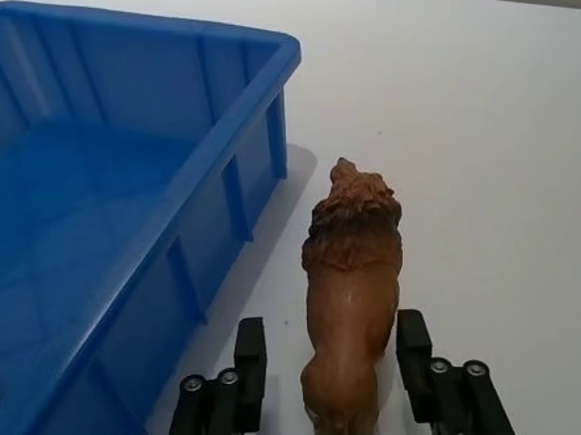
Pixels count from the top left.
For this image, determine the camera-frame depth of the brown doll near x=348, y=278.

The camera is 168 millimetres from the brown doll near x=348, y=278.

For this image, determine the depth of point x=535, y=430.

The camera is 183 millimetres from point x=535, y=430.

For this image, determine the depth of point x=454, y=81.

The camera is 344 millimetres from point x=454, y=81.

